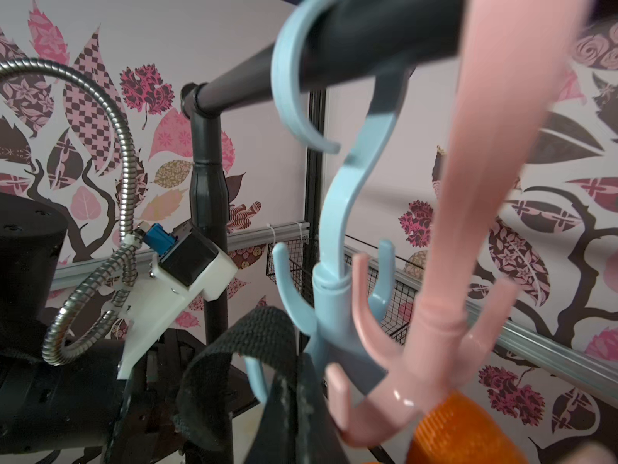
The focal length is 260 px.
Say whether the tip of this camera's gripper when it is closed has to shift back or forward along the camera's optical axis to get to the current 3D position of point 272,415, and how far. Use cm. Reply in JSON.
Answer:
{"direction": "back", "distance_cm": 2.8}

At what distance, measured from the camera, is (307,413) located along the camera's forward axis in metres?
0.068

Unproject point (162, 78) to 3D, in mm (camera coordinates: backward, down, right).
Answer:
(-461, -267, -274)

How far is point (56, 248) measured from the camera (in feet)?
0.442

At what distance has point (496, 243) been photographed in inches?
16.48

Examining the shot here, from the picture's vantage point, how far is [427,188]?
485mm

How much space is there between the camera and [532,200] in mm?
374

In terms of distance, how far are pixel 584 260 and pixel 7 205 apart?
0.553 m

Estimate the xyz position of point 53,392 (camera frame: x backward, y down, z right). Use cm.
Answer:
(-14.5, 8.6, -14.8)

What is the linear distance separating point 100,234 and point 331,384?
0.543 meters

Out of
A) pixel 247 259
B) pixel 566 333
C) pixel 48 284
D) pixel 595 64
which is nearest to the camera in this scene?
pixel 48 284

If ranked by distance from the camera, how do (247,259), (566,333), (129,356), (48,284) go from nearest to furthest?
1. (48,284)
2. (129,356)
3. (566,333)
4. (247,259)

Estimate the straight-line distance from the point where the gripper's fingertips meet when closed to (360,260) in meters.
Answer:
0.044

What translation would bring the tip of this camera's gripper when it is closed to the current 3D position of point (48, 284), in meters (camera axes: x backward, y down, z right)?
(-0.041, -0.020, -0.141)

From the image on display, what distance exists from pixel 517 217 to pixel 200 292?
1.431 feet

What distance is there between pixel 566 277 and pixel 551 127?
0.604 feet

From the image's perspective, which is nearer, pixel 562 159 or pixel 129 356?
pixel 129 356

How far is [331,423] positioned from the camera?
66 millimetres

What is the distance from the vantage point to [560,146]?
0.343 m

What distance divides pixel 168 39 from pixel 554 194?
65.0 cm

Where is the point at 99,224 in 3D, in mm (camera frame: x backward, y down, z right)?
(-456, -13, -386)

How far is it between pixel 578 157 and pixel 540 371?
11.51 inches

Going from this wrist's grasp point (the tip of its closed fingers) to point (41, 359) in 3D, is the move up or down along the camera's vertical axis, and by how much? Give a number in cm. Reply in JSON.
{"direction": "down", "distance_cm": 2.1}

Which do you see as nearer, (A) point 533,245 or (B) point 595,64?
(B) point 595,64

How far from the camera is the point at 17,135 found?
14.44 inches

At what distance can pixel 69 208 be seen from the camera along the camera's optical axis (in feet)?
1.396

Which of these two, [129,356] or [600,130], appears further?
[600,130]
